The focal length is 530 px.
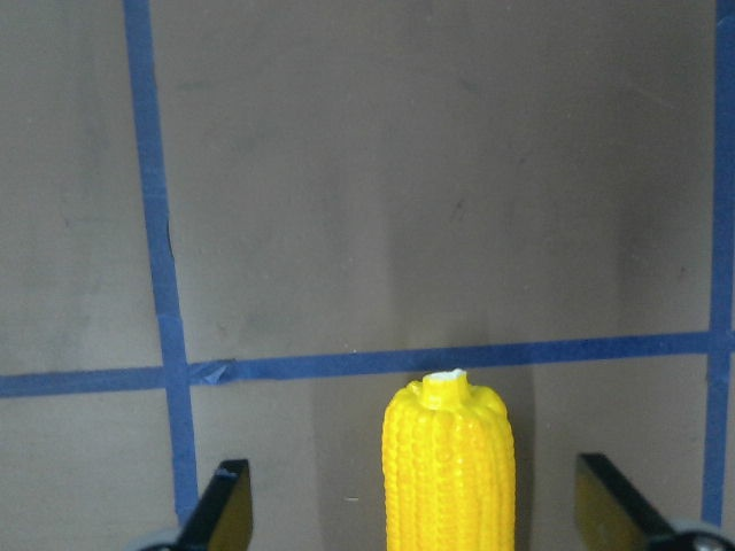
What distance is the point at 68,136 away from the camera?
0.211 meters

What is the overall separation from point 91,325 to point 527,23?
21.6 cm

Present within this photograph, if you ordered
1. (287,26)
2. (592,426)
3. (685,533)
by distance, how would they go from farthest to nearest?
1. (592,426)
2. (287,26)
3. (685,533)

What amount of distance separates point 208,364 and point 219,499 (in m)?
0.109

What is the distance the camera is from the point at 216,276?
22.1 cm

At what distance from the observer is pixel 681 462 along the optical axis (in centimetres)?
23.9

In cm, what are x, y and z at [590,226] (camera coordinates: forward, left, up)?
(22.3, -9.3, 2.1)

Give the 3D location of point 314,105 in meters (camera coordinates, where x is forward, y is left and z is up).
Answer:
(0.213, 0.022, 0.069)

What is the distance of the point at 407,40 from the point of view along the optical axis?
0.210 metres

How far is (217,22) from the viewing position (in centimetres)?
20.7

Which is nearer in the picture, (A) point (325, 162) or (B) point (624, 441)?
(A) point (325, 162)

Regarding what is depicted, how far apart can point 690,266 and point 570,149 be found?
2.88 inches

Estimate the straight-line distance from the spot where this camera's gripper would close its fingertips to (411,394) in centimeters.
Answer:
5.0

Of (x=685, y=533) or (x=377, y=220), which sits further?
(x=377, y=220)

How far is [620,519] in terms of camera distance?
0.118 meters

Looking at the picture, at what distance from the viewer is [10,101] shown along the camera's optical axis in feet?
0.686

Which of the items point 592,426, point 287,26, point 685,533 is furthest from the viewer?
point 592,426

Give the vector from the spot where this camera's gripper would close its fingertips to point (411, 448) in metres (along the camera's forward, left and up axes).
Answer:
(0.033, -0.003, -0.004)

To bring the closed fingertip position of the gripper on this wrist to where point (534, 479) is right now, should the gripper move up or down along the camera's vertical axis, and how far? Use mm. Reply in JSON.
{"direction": "down", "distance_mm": 33}

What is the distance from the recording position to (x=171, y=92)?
0.210 meters

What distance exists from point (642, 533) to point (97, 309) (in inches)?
8.14

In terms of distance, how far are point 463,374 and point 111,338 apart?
0.146 metres

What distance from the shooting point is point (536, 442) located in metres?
0.236

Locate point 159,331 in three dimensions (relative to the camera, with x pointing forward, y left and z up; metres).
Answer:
(0.223, 0.088, -0.023)

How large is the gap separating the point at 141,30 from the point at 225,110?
4.4cm

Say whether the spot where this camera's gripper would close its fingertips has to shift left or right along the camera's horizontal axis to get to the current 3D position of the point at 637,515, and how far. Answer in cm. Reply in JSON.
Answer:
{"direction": "right", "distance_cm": 4.5}

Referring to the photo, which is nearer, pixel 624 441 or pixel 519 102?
pixel 519 102
